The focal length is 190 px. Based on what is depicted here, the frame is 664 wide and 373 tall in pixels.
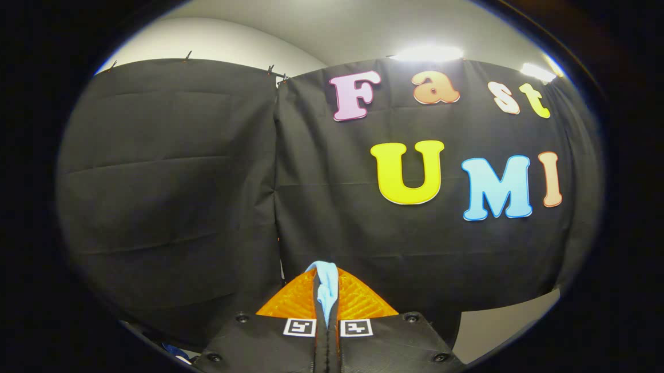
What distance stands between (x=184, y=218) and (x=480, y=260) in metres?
1.27

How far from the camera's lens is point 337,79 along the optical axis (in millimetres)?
898

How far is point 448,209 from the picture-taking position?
0.69 meters

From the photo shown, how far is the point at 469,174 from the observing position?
2.151 ft

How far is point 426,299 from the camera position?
0.67 m

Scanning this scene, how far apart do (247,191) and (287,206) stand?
0.675ft

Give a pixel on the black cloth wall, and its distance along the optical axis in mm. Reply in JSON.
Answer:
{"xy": [177, 199], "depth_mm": 513}

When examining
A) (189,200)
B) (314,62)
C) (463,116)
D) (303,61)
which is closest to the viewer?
(189,200)

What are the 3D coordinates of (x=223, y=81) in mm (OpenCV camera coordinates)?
(-545, -619, 683)

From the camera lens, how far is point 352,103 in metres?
0.87

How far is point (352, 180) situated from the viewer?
0.84 metres

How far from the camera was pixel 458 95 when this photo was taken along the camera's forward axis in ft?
2.16

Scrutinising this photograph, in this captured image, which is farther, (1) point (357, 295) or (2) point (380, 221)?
(2) point (380, 221)

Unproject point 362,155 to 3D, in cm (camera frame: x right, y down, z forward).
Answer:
(14.0, -16.8, 85.1)

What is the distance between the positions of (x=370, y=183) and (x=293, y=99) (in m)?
0.69

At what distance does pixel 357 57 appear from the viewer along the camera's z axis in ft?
6.75

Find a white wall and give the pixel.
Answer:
(222, 42)

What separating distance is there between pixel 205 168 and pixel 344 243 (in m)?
0.71

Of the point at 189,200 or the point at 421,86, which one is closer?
the point at 189,200
